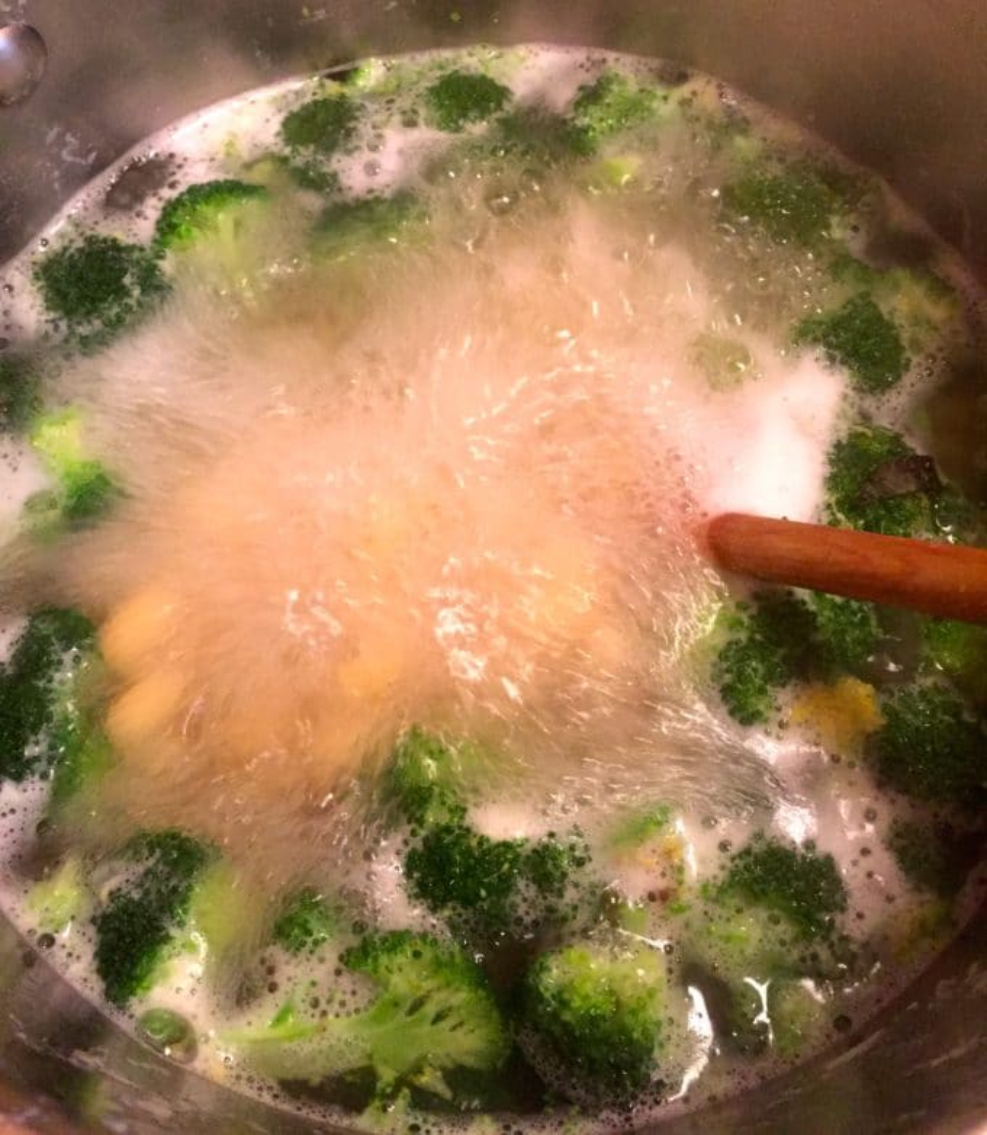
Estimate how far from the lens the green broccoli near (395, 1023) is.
38.3 centimeters
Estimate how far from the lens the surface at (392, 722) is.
40.7 centimeters
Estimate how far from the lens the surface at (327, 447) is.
43.6 centimeters
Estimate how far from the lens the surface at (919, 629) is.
41.7 centimeters
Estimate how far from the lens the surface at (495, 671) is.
41.2 centimeters
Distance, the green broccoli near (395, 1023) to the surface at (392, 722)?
7.2 centimeters
